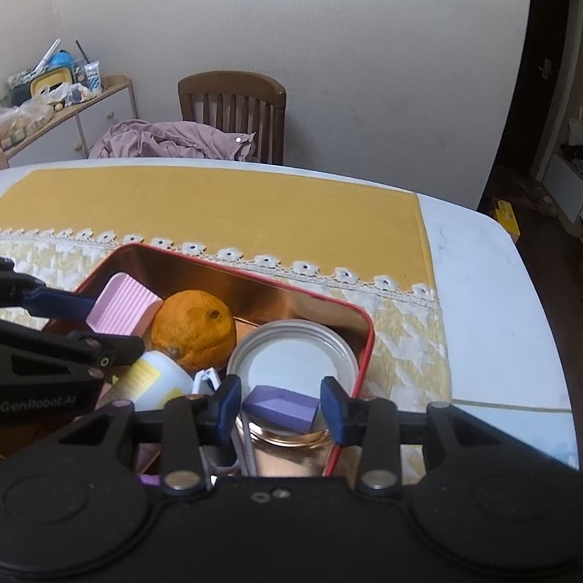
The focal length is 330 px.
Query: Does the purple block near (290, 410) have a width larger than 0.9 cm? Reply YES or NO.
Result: YES.
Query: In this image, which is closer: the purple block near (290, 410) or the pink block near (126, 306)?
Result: The purple block.
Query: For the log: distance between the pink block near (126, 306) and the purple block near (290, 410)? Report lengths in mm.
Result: Approx. 119 mm.
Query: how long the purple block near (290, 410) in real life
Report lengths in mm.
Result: Approx. 36 mm.
